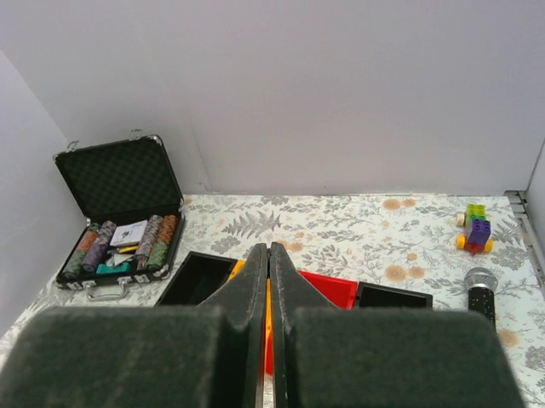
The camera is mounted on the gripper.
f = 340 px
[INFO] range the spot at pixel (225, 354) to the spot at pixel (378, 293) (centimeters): 57.9
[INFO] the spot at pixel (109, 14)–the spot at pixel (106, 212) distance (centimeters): 51.0
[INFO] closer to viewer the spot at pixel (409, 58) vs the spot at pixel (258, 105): spot at pixel (409, 58)
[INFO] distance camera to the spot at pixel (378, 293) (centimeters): 57.4
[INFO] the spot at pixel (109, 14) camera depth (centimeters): 70.3
